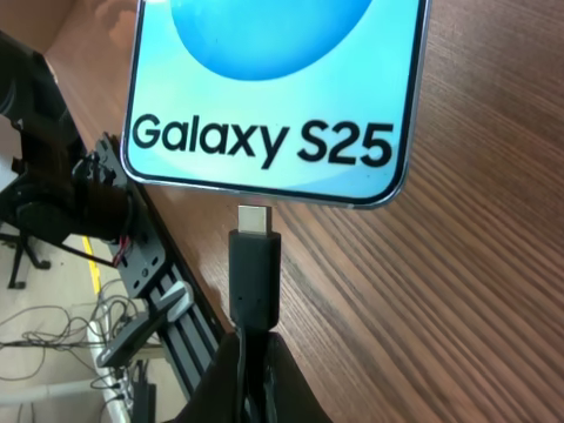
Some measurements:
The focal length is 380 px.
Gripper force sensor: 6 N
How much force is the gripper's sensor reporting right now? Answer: 6 N
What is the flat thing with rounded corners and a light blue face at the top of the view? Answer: It looks like a smartphone, or a display model of one.
depth of pixel <283, 243> relative to pixel <252, 183>, how much more
(in centimeters) No need to be exact. Tell me briefly. Answer: 24 centimeters farther.
Camera distance of pixel <555, 160>? (in centimeters) No need to be exact. Answer in a sentence. Answer: Pixel <555, 160> sits about 24 centimeters away.
distance from camera to the spot at <256, 273>? (in centimeters) No need to be exact. Answer in a sentence. Answer: It's about 9 centimeters away.
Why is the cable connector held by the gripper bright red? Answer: It isn't red; the connector's body is black with a silver metal tip.
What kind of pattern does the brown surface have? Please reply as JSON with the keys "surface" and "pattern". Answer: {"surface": "brown tabletop", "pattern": "wood grain"}
